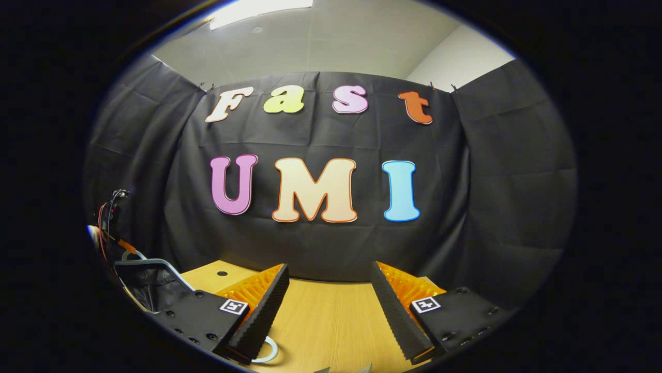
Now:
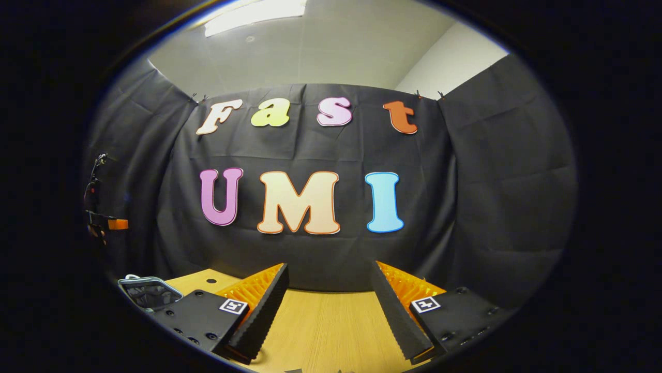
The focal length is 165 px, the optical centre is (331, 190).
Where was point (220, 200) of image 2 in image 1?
[232, 188]
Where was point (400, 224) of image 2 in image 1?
[416, 213]
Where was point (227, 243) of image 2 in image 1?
[240, 232]
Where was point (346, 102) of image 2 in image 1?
[362, 91]
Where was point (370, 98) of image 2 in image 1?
[384, 88]
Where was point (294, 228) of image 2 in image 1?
[310, 216]
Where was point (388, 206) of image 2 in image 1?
[404, 195]
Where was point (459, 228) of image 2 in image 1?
[470, 220]
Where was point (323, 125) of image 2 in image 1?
[339, 112]
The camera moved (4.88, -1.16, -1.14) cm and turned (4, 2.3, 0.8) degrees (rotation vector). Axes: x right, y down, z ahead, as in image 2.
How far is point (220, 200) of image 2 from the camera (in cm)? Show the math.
Same point in image 1: (232, 188)
Lens distortion: too large to triangulate
Depth ≈ 71.2 cm
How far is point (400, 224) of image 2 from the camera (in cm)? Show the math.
Same point in image 1: (416, 213)
Lens distortion: too large to triangulate
Depth ≈ 71.7 cm
